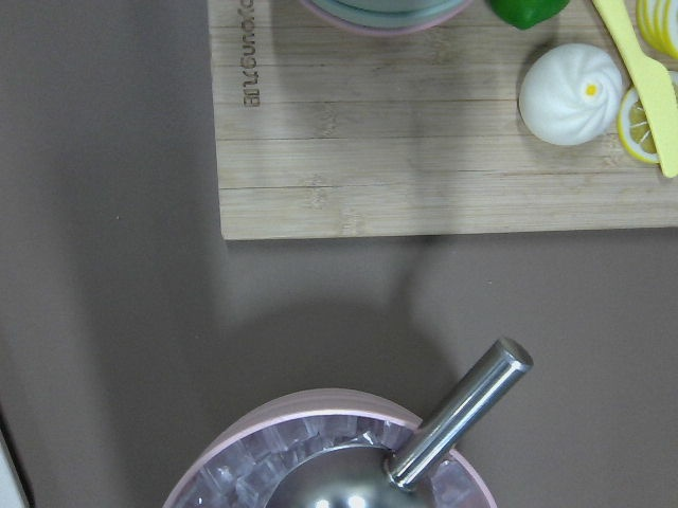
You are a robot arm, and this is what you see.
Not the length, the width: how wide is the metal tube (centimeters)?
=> 1.6 centimeters
